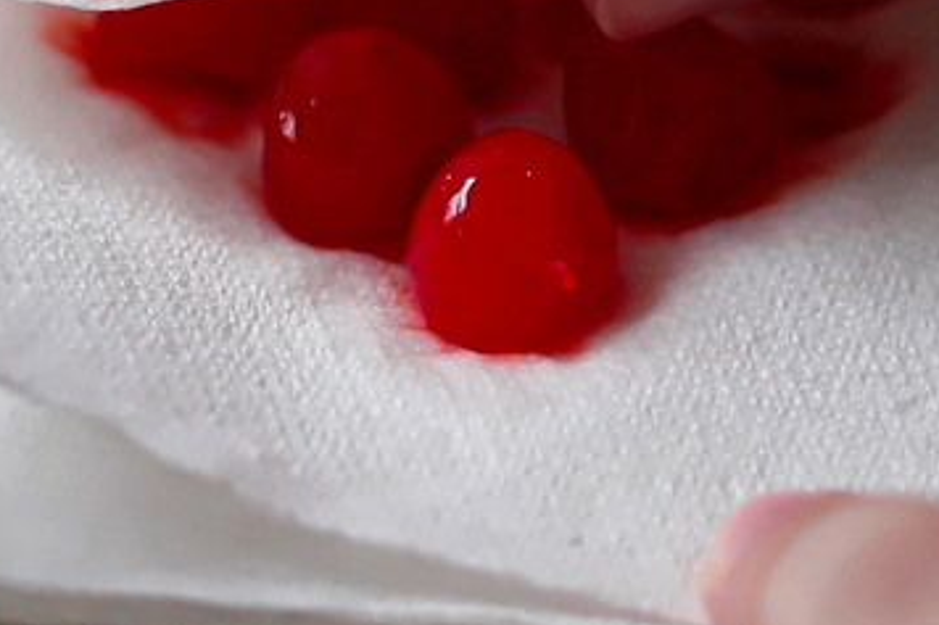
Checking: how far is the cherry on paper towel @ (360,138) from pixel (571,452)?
3.6 centimetres.
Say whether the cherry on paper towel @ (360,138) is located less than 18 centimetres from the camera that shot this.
No.
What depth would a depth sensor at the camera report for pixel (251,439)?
27.4 centimetres.
